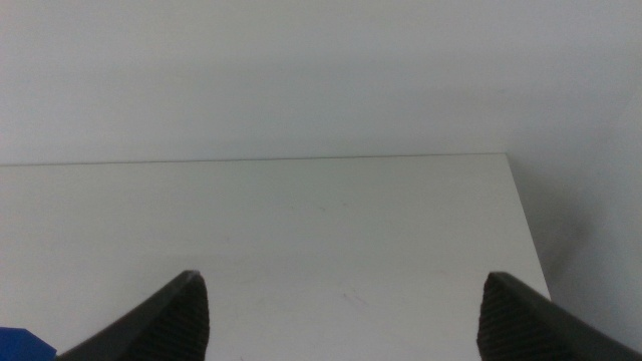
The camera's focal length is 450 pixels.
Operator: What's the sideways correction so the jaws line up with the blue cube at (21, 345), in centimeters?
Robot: Around 26.2 cm left.
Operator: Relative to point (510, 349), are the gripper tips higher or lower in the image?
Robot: In the image, the gripper tips appear higher than point (510, 349).
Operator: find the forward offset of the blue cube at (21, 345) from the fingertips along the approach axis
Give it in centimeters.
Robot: About 21.2 cm along the axis.
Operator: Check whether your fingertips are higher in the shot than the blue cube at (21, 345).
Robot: Yes.
